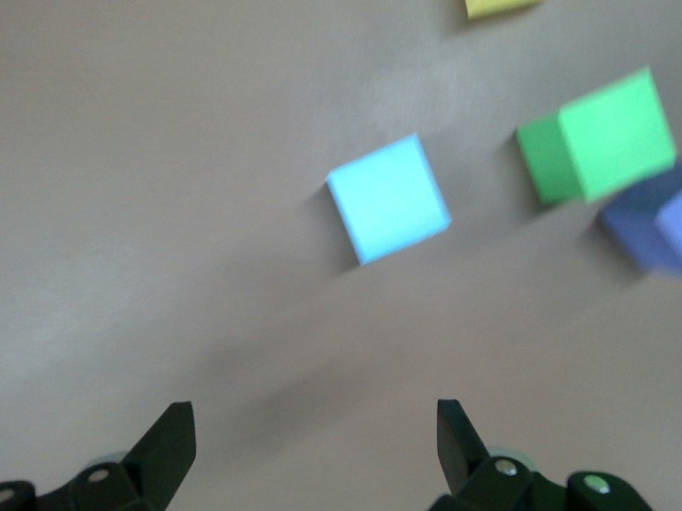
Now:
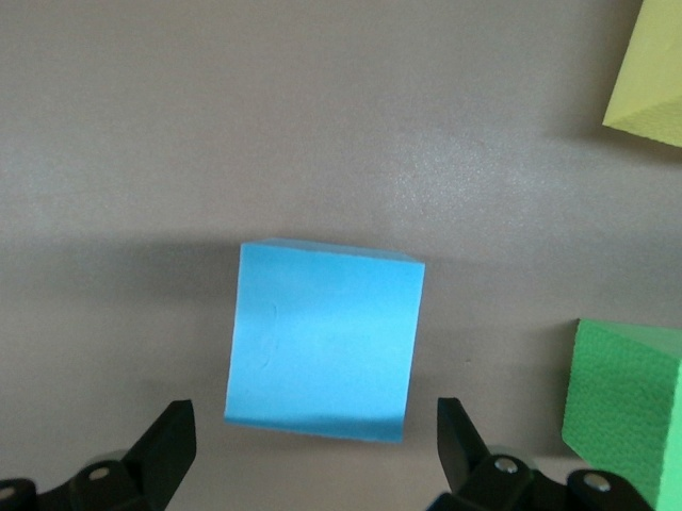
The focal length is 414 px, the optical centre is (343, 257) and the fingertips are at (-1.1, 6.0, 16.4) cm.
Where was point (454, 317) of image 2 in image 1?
[449, 166]
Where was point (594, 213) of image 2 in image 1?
[491, 69]
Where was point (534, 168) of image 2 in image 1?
[445, 62]
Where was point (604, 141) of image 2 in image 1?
[474, 25]
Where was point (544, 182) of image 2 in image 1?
[454, 67]
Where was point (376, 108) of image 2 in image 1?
[343, 76]
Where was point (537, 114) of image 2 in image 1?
[430, 30]
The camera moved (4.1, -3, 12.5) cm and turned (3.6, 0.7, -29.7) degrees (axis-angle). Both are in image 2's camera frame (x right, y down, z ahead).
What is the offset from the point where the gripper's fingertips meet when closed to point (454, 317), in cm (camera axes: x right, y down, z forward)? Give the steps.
In image 1: (449, 166)
Lens distortion: small
With the camera's turn undone = (449, 166) rotated by (-3.6, -0.7, 29.7) degrees = (467, 254)
Shift in y = 254 - 317 = -63 px
Pixels from centre = 254 - 257 = -3 px
Depth = (focal length × move down - pixels from centre × move ahead) / shift = (414 × (-3) - (-3) × 12.5) / (-63) = (-1242 - (-37.5)) / (-63) = -1204.5 / (-63) = 19.1 cm
Right of the camera = (x - centre x) × depth / focal length = (454 - 343) × 19.1 / 414 = 5.1 cm
Down from the camera = (y - centre y) × depth / focal length = (317 - 257) × 19.1 / 414 = 2.8 cm
From the fingertips = (right, down, depth) - fingertips = (5.1, 2.8, 19.1) - (-1.1, 6.0, 16.4) = (6.2, -3.2, 2.7) cm
Between the fingers? no
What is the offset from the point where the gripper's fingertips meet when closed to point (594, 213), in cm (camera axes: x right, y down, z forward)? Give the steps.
In image 1: (491, 69)
Lens distortion: small
With the camera's turn undone = (491, 69) rotated by (-3.6, -0.7, 29.7) degrees = (548, 193)
Shift in x = 548 - 594 = -46 px
Pixels from centre = 548 - 343 = 205 px
Depth = (focal length × move right - pixels from centre × move ahead) / shift = (414 × 4.1 - 205 × 12.5) / (-46) = (1697.4 - 2562.5) / (-46) = -865.1 / (-46) = 18.8 cm
Right of the camera = (x - centre x) × depth / focal length = (594 - 343) × 18.8 / 414 = 11.4 cm
Down from the camera = (y - centre y) × depth / focal length = (213 - 257) × 18.8 / 414 = -2.0 cm
From the fingertips = (right, down, depth) - fingertips = (11.4, -2.0, 18.8) - (-1.1, 6.0, 16.4) = (12.5, -8.0, 2.4) cm
Between the fingers? no
